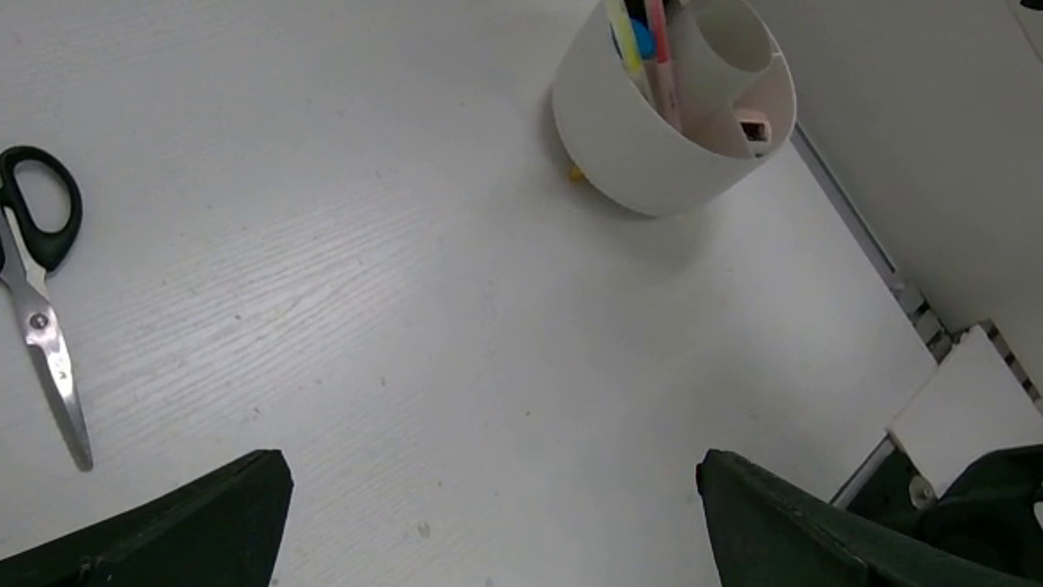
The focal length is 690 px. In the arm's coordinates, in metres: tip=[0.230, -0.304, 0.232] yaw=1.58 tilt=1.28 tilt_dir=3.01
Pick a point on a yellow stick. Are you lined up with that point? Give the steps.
Yellow stick: at (619, 27)
Where the gripper would land, going straight down: (320, 565)
Offset right in the image ≈ 0.123 m
Offset up in the image ≈ 0.296 m
Image right, in the arm's axes = (cos(yaw), sin(yaw)) = (cos(1.58), sin(1.58)) = (-0.009, 1.000)
Image up, in the arm's axes = (-sin(yaw), cos(yaw)) = (-1.000, -0.009)
Move = offset right × image right + offset up × image up = 0.123 × (-0.009, 1.000) + 0.296 × (-1.000, -0.009) = (-0.297, 0.120) m
Goal = tip + move = (0.230, -0.304) + (-0.297, 0.120) = (-0.067, -0.184) m
Length of the move = √((-0.297)² + 0.120²) = 0.320 m
Lined up (within 0.02 m)? 0.320 ≥ 0.02, so no
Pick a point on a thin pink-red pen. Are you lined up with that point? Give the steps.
Thin pink-red pen: at (659, 36)
Where the gripper would land, going straight down: (320, 565)
Offset right in the image ≈ 0.146 m
Offset up in the image ≈ 0.294 m
Image right, in the arm's axes = (cos(yaw), sin(yaw)) = (cos(1.58), sin(1.58)) = (-0.009, 1.000)
Image up, in the arm's axes = (-sin(yaw), cos(yaw)) = (-1.000, -0.009)
Move = offset right × image right + offset up × image up = 0.146 × (-0.009, 1.000) + 0.294 × (-1.000, -0.009) = (-0.295, 0.143) m
Goal = tip + move = (0.230, -0.304) + (-0.295, 0.143) = (-0.065, -0.161) m
Length of the move = √((-0.295)² + 0.143²) = 0.328 m
Lined up (within 0.02 m)? 0.328 ≥ 0.02, so no
